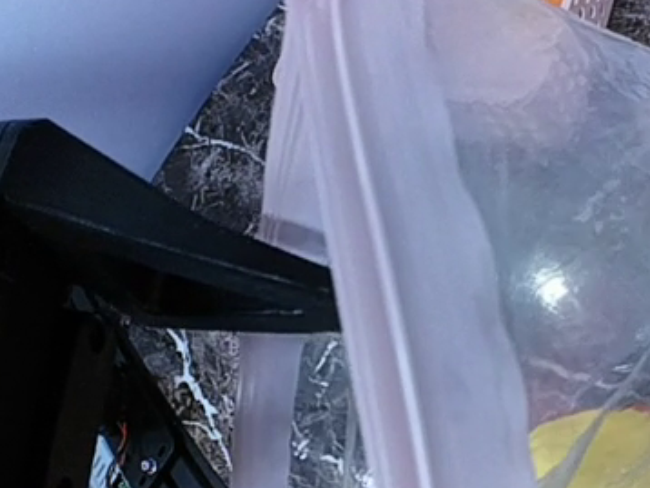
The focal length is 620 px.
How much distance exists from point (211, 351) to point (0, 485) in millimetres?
387

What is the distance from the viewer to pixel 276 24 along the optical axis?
2.039 feet

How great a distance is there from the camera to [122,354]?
0.559 meters

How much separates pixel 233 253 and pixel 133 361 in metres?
0.479

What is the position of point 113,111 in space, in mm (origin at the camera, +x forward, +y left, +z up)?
(632, 227, 142)

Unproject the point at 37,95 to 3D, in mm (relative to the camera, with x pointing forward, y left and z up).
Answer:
(578, 293, 153)

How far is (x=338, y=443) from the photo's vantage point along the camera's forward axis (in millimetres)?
395

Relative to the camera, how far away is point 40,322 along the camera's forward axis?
0.432 ft

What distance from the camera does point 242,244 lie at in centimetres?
11.2

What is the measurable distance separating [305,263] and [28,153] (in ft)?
0.191

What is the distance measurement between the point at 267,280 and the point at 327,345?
0.324 meters

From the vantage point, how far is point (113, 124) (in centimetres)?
64.0

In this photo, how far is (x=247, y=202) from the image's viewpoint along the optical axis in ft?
1.770

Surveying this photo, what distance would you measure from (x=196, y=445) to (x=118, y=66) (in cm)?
38.7

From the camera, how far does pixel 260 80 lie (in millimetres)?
597

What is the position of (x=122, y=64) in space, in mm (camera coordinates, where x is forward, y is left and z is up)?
(613, 213, 188)

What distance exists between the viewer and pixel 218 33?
0.654 metres
